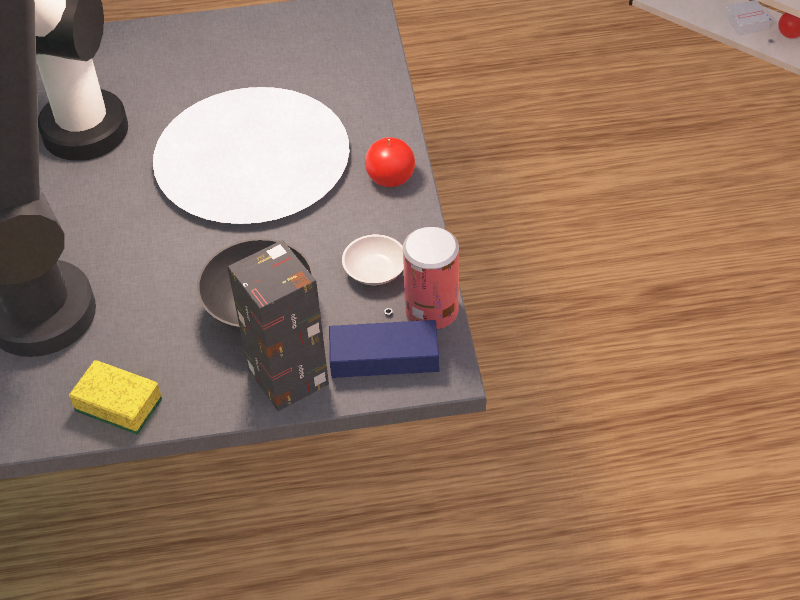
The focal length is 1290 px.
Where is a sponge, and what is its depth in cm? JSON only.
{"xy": [115, 397], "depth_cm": 149.0}
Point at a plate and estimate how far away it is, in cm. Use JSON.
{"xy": [251, 155], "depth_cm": 178.4}
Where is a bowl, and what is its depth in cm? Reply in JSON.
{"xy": [373, 259], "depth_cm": 165.4}
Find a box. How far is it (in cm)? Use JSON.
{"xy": [280, 324], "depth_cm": 140.3}
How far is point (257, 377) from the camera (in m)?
1.523
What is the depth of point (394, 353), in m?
1.520
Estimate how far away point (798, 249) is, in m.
2.517
